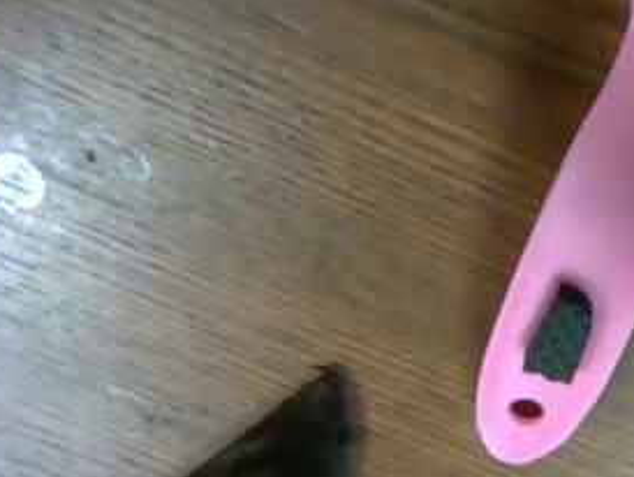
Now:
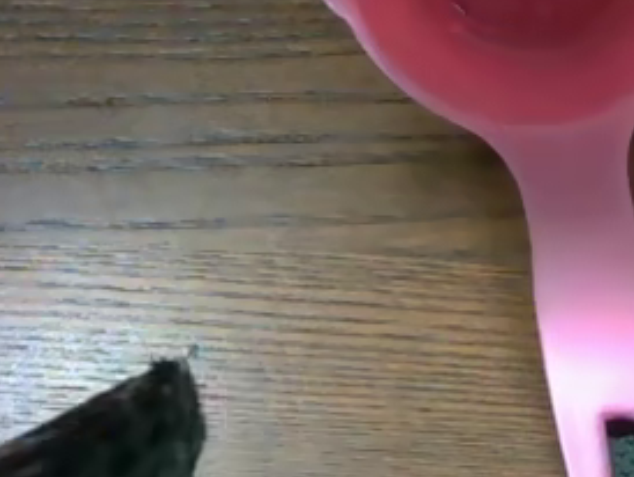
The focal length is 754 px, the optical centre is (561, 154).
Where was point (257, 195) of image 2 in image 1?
out of view
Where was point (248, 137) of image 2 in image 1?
out of view
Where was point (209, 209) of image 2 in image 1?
out of view
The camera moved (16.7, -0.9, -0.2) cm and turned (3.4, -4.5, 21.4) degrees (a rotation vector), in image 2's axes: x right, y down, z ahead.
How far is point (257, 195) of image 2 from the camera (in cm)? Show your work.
In image 1: out of view, so can't triangulate
Depth ≈ 12.1 cm
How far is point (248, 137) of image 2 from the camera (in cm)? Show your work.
In image 1: out of view, so can't triangulate
Depth ≈ 11.8 cm
